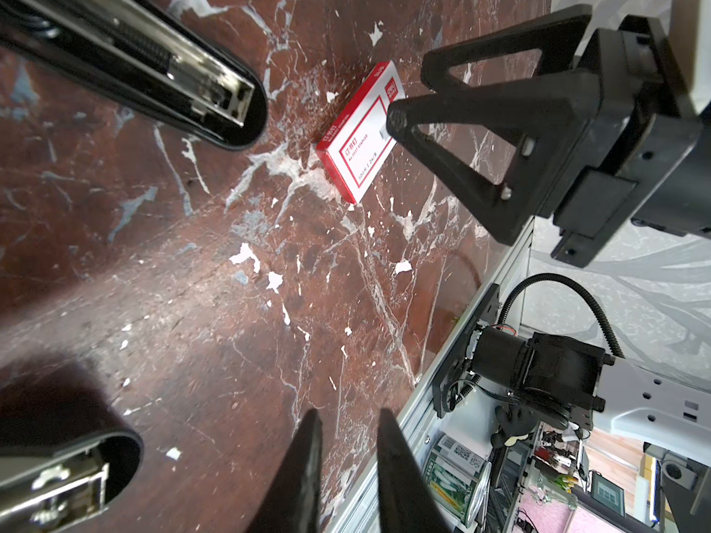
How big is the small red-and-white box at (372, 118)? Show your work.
Real size ≈ 7.3 cm
Edges: (333, 181), (399, 78)
Size in pixels = √((399 - 333)² + (181 - 78)²) = 122 px
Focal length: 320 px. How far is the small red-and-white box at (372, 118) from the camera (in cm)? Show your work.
Depth = focal length × real size / size in pixels = 320 × 7.3 / 122 = 19.1 cm
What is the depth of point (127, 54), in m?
0.083
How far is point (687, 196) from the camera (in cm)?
12.4
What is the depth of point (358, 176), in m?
0.187
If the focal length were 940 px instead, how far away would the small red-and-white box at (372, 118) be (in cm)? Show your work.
Depth = focal length × real size / size in pixels = 940 × 7.3 / 122 = 56.2 cm
